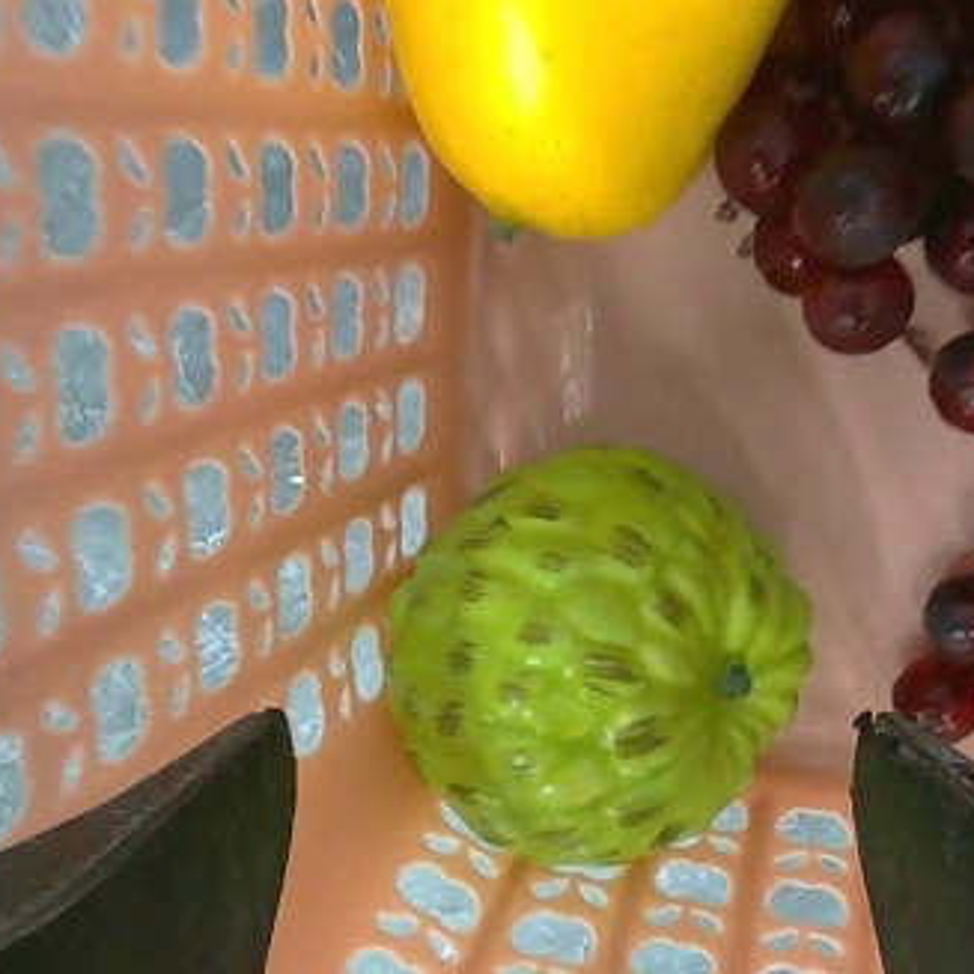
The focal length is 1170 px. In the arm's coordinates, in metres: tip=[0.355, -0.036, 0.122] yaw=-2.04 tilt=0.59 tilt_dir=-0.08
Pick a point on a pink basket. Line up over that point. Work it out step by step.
Pink basket: at (22, 326)
Where the gripper would land: (637, 613)
Offset right in the image ~ -0.060 m
Offset up in the image ~ 0.052 m
Image right, in the arm's axes = (cos(yaw), sin(yaw)) = (cos(-2.04), sin(-2.04)) = (-0.452, -0.892)
Image up, in the arm's axes = (-sin(yaw), cos(yaw)) = (0.892, -0.452)
Move = offset right * image right + offset up * image up = -0.060 * (-0.452, -0.892) + 0.052 * (0.892, -0.452) = (0.074, 0.030) m
Target = tip + move = (0.355, -0.036) + (0.074, 0.030) = (0.429, -0.006) m
Distance to move = sqrt(0.074**2 + 0.030**2) = 0.080 m
Lined up before moving (within 0.02 m)? 0.080 >= 0.02, so no
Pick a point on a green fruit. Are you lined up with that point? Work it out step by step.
Green fruit: at (600, 659)
Where the gripper would land: (637, 613)
Offset right in the image ~ -0.006 m
Offset up in the image ~ -0.006 m
Image right, in the arm's axes = (cos(yaw), sin(yaw)) = (cos(-2.04), sin(-2.04)) = (-0.452, -0.892)
Image up, in the arm's axes = (-sin(yaw), cos(yaw)) = (0.892, -0.452)
Move = offset right * image right + offset up * image up = -0.006 * (-0.452, -0.892) + (-0.006) * (0.892, -0.452) = (-0.003, 0.008) m
Target = tip + move = (0.355, -0.036) + (-0.003, 0.008) = (0.352, -0.028) m
Distance to move = sqrt((-0.003)**2 + 0.008**2) = 0.009 m
Lined up (within 0.02 m)? 0.009 < 0.02, so yes
